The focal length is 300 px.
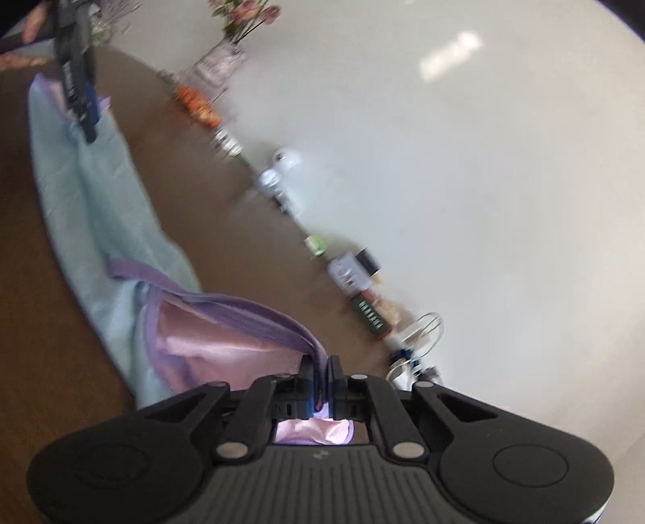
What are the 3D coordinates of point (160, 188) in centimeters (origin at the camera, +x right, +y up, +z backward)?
(-19.9, 12.8, -31.9)

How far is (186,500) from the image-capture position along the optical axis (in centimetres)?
4.0

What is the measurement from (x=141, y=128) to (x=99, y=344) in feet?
1.34

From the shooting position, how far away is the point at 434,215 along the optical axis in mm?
699

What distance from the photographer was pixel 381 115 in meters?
0.71

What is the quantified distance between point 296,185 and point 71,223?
68.7 cm

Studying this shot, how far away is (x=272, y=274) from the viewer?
1.402ft

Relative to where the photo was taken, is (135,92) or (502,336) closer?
(135,92)

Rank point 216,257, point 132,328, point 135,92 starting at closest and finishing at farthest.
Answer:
point 132,328 < point 216,257 < point 135,92

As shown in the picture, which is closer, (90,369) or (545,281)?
(90,369)

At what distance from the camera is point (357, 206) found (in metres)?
0.75

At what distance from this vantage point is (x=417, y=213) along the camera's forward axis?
0.71 m

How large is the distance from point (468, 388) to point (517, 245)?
1.302 feet

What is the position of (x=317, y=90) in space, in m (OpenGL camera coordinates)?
(-0.013, 0.599, -0.748)

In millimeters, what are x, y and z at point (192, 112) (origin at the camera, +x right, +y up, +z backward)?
(-361, 503, -675)

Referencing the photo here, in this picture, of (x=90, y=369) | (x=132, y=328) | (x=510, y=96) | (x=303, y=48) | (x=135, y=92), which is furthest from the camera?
(x=303, y=48)

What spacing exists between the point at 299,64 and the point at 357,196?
0.50m

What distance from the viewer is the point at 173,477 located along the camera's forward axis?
4.5 centimetres

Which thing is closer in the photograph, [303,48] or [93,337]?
[93,337]

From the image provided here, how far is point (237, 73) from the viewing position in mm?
813

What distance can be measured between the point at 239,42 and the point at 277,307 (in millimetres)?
1058

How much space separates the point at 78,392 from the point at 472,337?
781mm

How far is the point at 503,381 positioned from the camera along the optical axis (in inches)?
26.56
